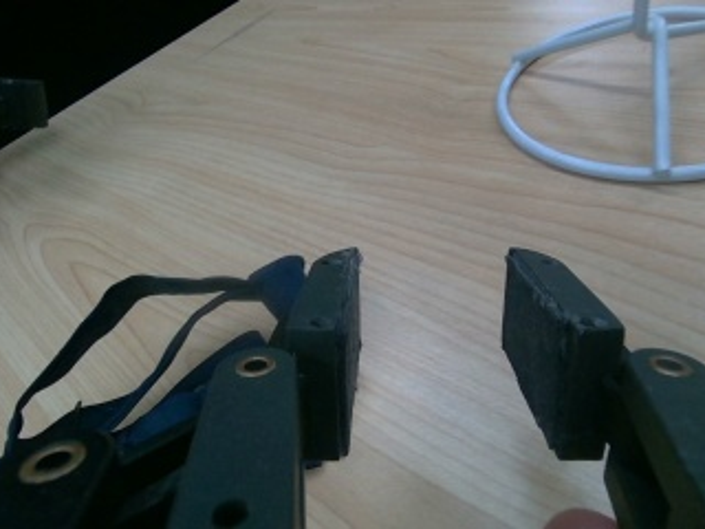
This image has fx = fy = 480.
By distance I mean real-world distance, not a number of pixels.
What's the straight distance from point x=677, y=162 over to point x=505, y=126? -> The vector from point x=677, y=162 to point x=505, y=126 has a length of 2.8 inches.
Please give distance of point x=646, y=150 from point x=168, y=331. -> The direct distance between point x=646, y=150 and point x=168, y=331 works out to 7.9 inches.
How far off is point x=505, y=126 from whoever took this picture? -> Seen from the camera, point x=505, y=126 lies at a depth of 8.2 inches.
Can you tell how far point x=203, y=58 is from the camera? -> From the lens, point x=203, y=58 is about 15.8 inches away.
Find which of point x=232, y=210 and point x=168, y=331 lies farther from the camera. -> Measured from the camera, the farther of point x=232, y=210 and point x=168, y=331 is point x=232, y=210.
